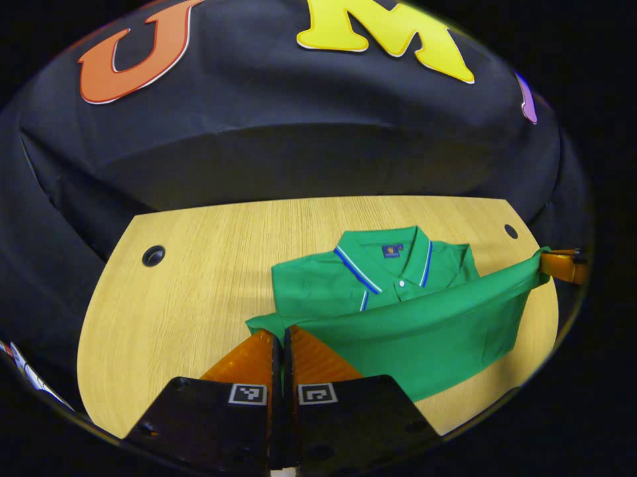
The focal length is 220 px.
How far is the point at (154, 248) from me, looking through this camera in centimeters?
32.7

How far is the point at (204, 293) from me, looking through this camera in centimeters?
28.5

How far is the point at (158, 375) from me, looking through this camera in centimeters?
16.8

